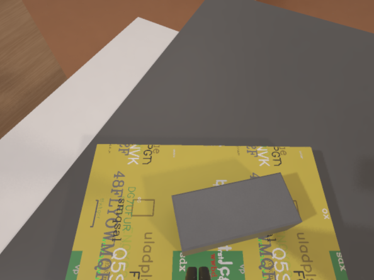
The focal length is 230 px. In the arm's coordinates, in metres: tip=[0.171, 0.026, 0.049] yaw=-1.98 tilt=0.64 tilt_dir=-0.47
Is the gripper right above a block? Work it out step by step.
Block: pixel (233, 212)
Going straight down, the gripper lands at: (193, 278)
Error right in the image ≈ 0.023 m
Error up in the image ≈ 0.034 m
Image right, in the arm's axes = (cos(yaw), sin(yaw)) = (cos(-1.98), sin(-1.98)) = (-0.398, -0.917)
Image up, in the arm's axes = (-sin(yaw), cos(yaw)) = (0.917, -0.398)
Move = error right × image right + error up × image up = 0.023 × (-0.398, -0.917) + 0.034 × (0.917, -0.398) = (0.022, -0.035) m
New position = tip + move = (0.171, 0.026) + (0.022, -0.035) = (0.193, -0.009) m
Length of the move = √(0.022² + (-0.035)²) = 0.041 m
Lined up (within 0.02 m)? 0.041 ≥ 0.02, so no
